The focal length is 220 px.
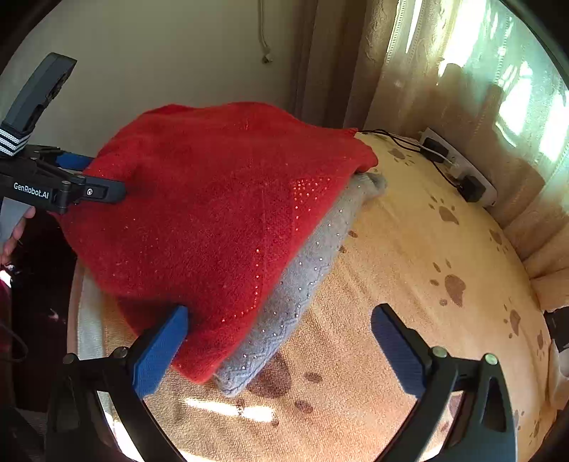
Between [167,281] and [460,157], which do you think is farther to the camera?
[460,157]

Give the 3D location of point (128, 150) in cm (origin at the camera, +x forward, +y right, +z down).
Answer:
(15.5, -14.0, -8.5)

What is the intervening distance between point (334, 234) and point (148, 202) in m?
0.15

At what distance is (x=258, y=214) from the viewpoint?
0.432 ft

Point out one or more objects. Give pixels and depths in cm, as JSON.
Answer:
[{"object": "paw-print cloth", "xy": [409, 284], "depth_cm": 19.3}, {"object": "grey sweater", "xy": [295, 302], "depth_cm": 14.6}, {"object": "red sweater", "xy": [221, 220], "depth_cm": 12.6}]

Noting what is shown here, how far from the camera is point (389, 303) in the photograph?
0.18 meters

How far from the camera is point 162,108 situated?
0.20 metres

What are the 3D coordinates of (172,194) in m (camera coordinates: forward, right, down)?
(0.136, -0.074, -0.033)

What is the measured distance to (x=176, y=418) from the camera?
0.11m

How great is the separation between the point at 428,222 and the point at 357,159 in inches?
5.98

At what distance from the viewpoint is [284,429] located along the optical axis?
0.368 feet

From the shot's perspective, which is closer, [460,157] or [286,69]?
[460,157]

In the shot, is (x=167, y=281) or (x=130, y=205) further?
(x=130, y=205)

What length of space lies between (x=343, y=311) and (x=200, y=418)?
14.3 cm

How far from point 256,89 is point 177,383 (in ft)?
3.30

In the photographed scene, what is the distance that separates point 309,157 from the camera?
169 millimetres

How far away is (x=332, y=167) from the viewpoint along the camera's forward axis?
0.556 ft

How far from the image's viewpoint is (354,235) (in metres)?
0.23
